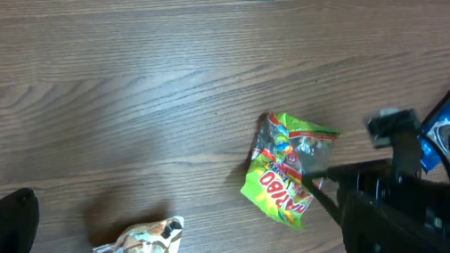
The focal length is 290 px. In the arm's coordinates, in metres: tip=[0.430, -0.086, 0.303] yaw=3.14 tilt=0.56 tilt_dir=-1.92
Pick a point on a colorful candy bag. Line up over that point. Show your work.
Colorful candy bag: at (290, 151)
Going straight down, the gripper lands at: (138, 141)
Gap right in the image ≈ 0.223 m
Gap up in the image ≈ -0.015 m
Image right, in the arm's axes = (cos(yaw), sin(yaw)) = (cos(3.14), sin(3.14)) = (-1.000, 0.002)
Image up, in the arm's axes = (-sin(yaw), cos(yaw)) = (-0.002, -1.000)
Move = gap right × image right + gap up × image up = 0.223 × (-1.000, 0.002) + (-0.015) × (-0.002, -1.000) = (-0.223, 0.015) m
Goal = tip + move = (0.430, -0.086) + (-0.223, 0.015) = (0.207, -0.071) m
Length of the move = √((-0.223)² + 0.015²) = 0.224 m
Lined up before moving (within 0.02 m)? 0.224 ≥ 0.02, so no
